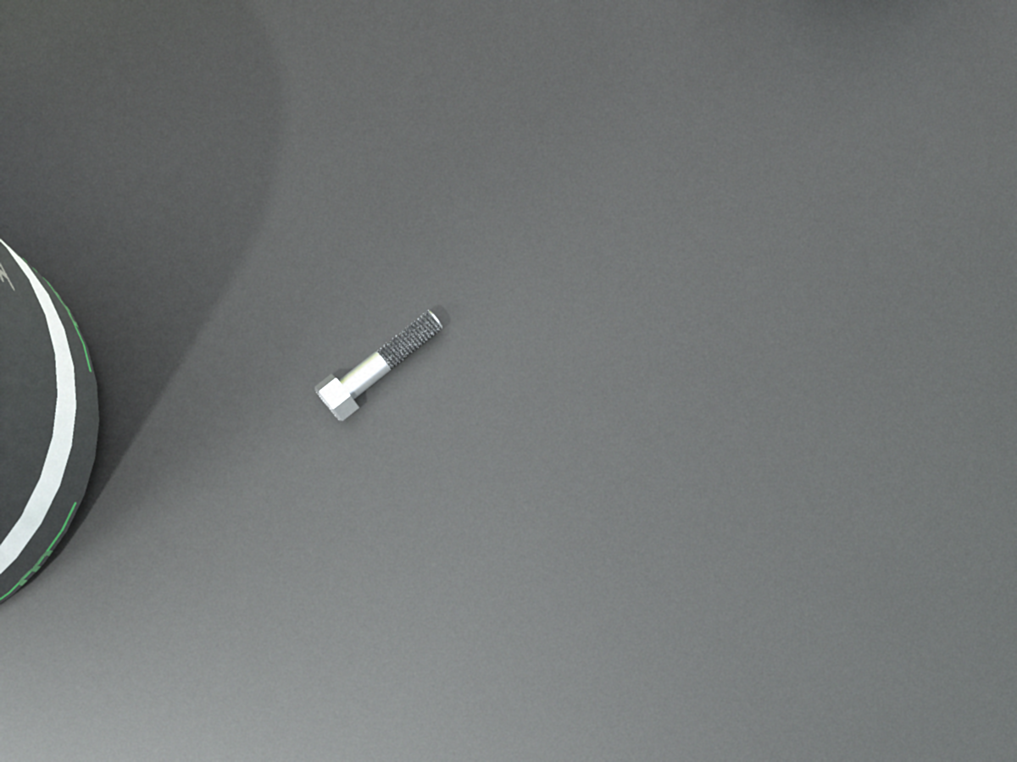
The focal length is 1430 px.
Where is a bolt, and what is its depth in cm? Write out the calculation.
Pixel: (375, 367)
Edges: (326, 405), (435, 318)
Span in the image = √((435 − 326)² + (405 − 318)²) = 139 px
True span ≈ 2.8 cm
Depth = focal length × true span / span in the image = 1430 × 2.8 / 139 = 28.8 cm
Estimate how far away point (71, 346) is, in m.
0.271
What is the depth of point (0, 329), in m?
0.229
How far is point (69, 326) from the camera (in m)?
0.277
